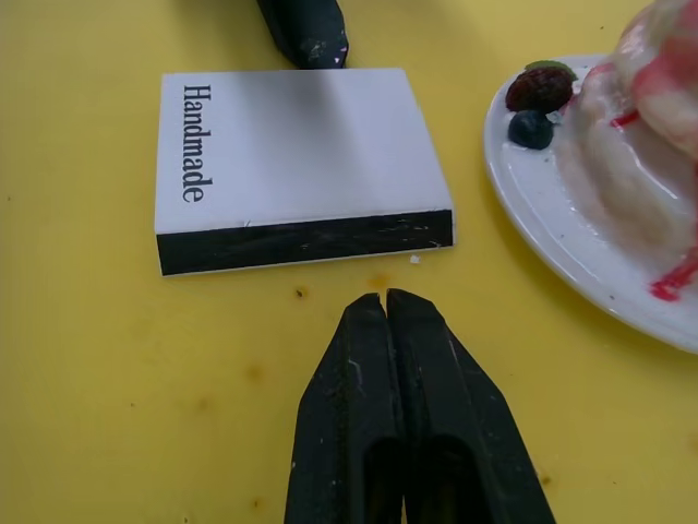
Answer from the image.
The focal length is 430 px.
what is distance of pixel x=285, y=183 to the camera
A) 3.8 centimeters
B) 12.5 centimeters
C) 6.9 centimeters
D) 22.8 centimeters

B)

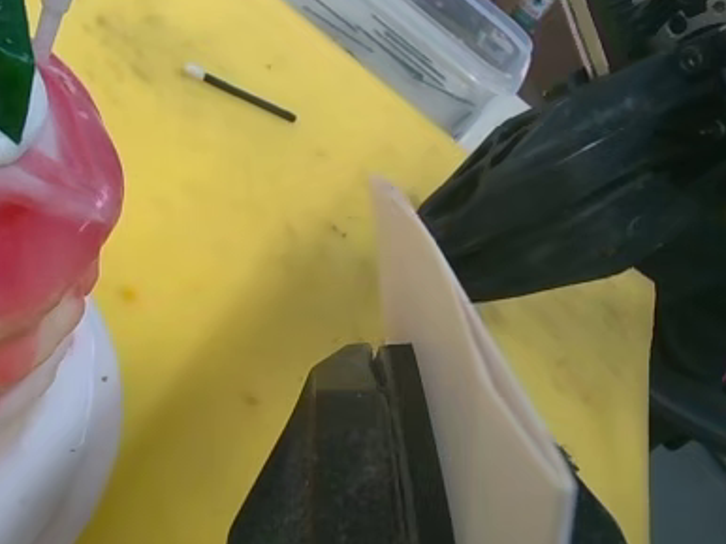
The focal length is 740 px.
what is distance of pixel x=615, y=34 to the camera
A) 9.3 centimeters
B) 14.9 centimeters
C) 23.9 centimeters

B)

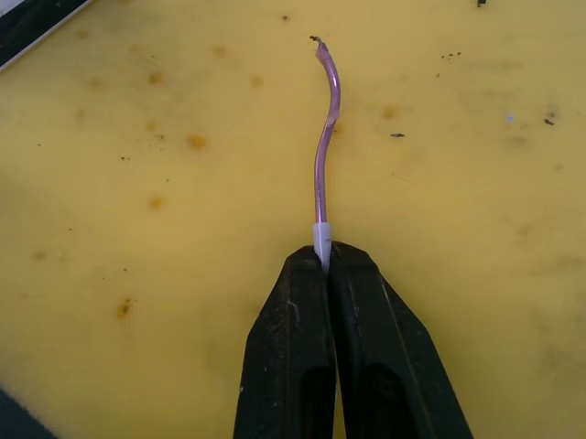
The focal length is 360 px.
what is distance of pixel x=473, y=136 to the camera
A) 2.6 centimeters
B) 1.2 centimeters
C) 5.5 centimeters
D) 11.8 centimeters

D)

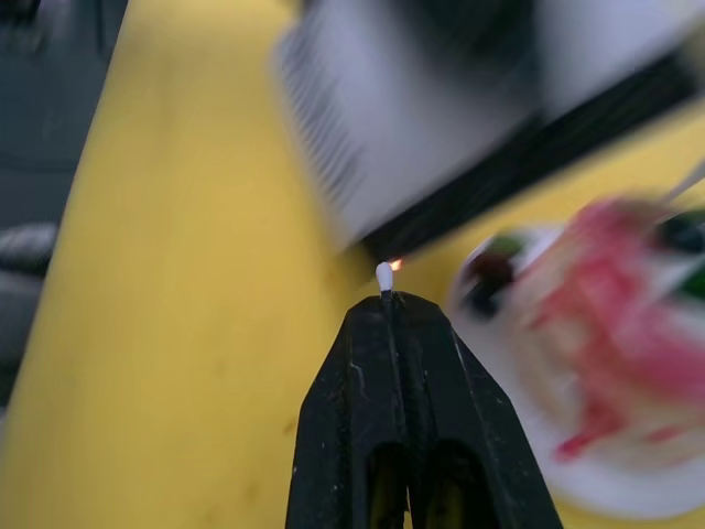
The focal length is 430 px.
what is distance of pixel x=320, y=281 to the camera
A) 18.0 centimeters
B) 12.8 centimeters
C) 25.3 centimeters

A)

